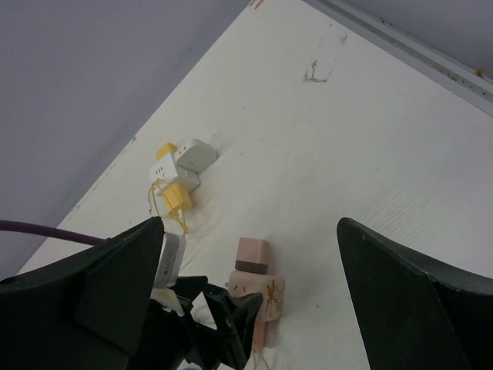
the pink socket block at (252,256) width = 4.2 cm
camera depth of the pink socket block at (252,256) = 40.5 cm
